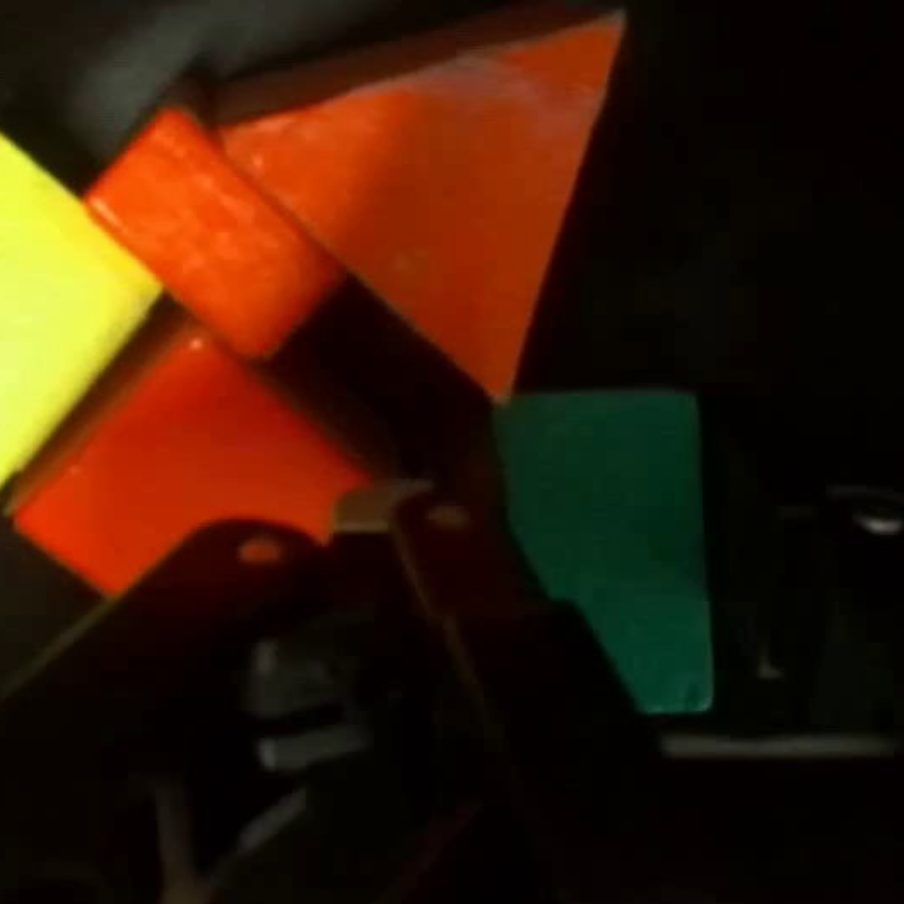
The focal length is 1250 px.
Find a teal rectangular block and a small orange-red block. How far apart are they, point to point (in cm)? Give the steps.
Teal rectangular block: at (598, 446), depth: about 15.9 cm
Small orange-red block: at (226, 250), depth: about 14.1 cm
Gap in the image plane: about 5.1 cm
Depth gap = 15.9 - 14.1 = 1.8 cm
Distance = sqrt(gap in the image plane^2 + depth gap^2) = sqrt(5.1^2 + 1.8^2) = 5.4 cm
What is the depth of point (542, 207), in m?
0.141
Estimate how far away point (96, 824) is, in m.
0.088
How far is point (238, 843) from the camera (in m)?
0.115
